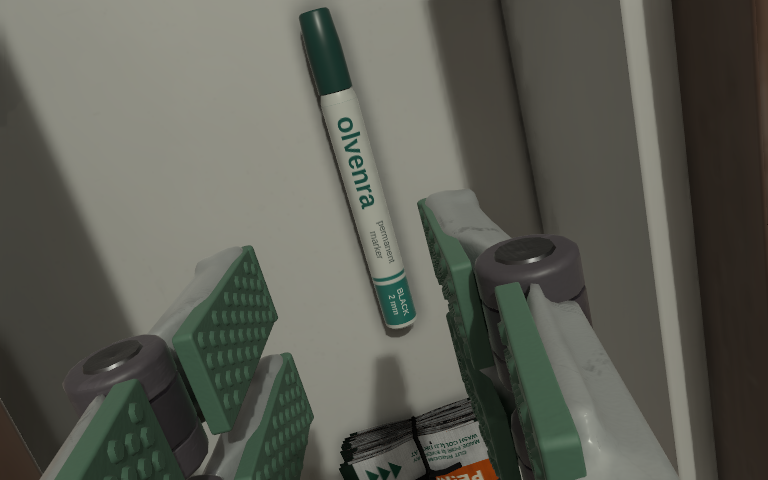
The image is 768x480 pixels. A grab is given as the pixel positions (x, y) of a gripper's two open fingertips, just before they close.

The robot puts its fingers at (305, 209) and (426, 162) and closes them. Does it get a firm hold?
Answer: Yes

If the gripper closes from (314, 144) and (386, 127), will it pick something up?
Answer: Yes

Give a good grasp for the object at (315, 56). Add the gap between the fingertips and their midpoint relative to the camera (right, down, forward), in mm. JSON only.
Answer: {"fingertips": [[322, 188], [401, 167]], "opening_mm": 39, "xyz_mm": [-10, -29, 271]}

